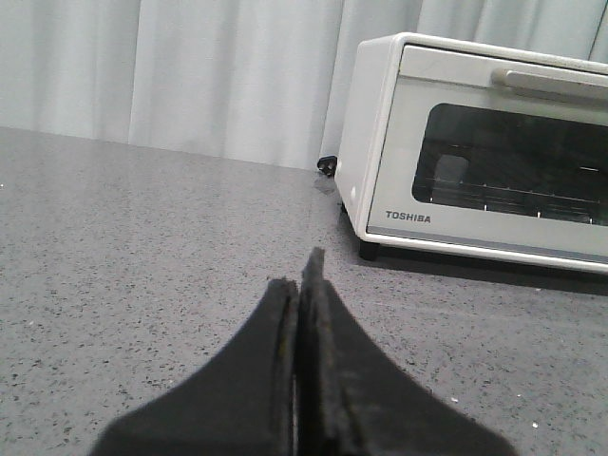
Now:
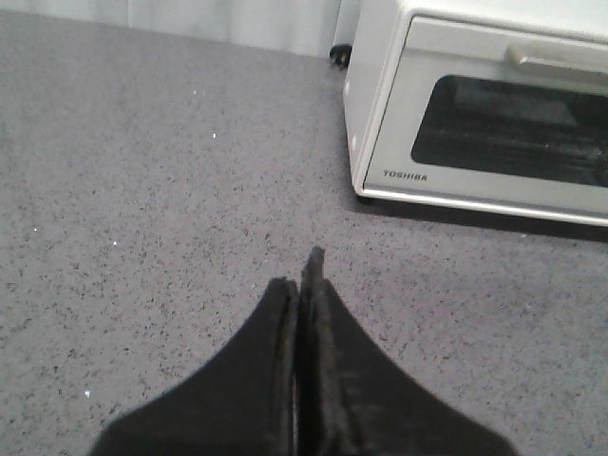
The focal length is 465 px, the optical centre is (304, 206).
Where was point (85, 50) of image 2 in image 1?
[83, 154]
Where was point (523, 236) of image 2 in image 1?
[538, 290]
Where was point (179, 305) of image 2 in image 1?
[166, 327]
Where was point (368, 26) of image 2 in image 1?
[356, 103]
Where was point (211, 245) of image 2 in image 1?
[204, 282]
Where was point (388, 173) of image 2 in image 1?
[390, 214]
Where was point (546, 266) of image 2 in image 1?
[572, 312]
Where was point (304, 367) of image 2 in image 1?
on the gripper
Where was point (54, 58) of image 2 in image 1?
[52, 157]
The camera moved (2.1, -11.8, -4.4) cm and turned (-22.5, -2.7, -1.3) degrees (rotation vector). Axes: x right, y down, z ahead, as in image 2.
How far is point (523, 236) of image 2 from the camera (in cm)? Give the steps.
Match in image 1: (538, 290)
Lens distortion: small
Corrected for the turn = (538, 290) rotated by (22.5, 2.7, 1.3) degrees = (568, 111)
Shift in y = 111 - 236 = -125 px
Pixels from centre = 111 - 206 = -95 px
Depth = (focal length * move down - pixels from centre * move ahead) / shift = (465 * (-11.8) - (-95) * (-4.4)) / (-125) = (-5487 - 418) / (-125) = -5905 / (-125) = 47.2 cm
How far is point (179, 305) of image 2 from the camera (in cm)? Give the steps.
Match in image 1: (166, 327)
Lens distortion: small
Corrected for the turn = (166, 327) rotated by (22.5, 2.7, 1.3) degrees = (192, 138)
Shift in y = 138 - 305 = -167 px
Pixels from centre = 138 - 206 = -68 px
Depth = (focal length * move down - pixels from centre * move ahead) / shift = (465 * (-11.8) - (-68) * (-4.4)) / (-167) = (-5487 - 299.2) / (-167) = -5786.2 / (-167) = 34.6 cm
